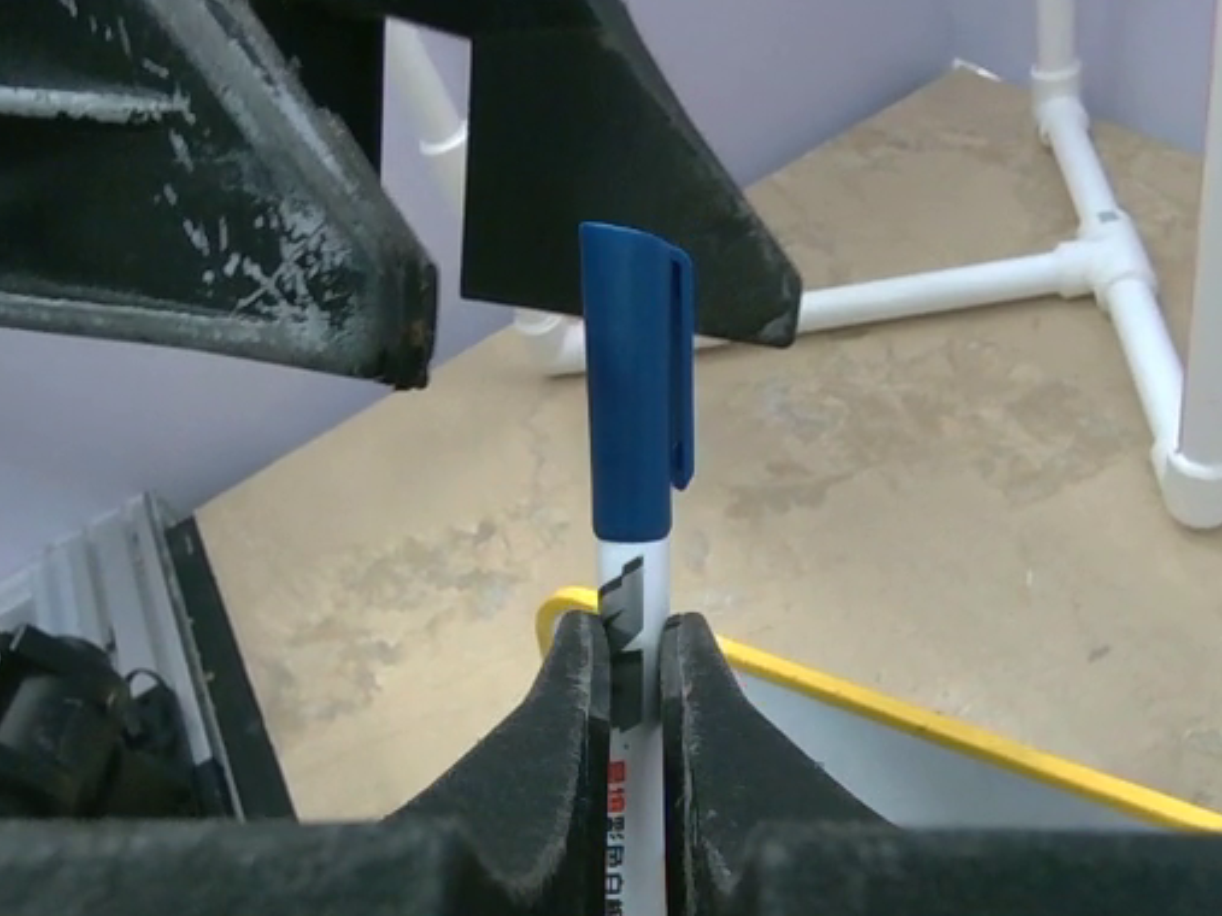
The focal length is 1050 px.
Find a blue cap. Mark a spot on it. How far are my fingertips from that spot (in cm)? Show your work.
Where the fingertips would meet: at (637, 709), depth ≈ 14.8 cm
Blue cap: at (635, 266), depth ≈ 13.4 cm
Forward = object depth - fingertip depth = 13.4 - 14.8 = -1.4 cm
Right of the fingertips ≈ 0.0 cm
Down from the fingertips ≈ -5.9 cm
Total distance = sqrt(forward^2 + right^2 + down^2) = sqrt((-1.4)^2 + 0.0^2 + (-5.9)^2) = 6.1 cm
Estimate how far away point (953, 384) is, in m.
0.621
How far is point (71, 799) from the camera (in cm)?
45.7
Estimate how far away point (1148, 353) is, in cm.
56.4
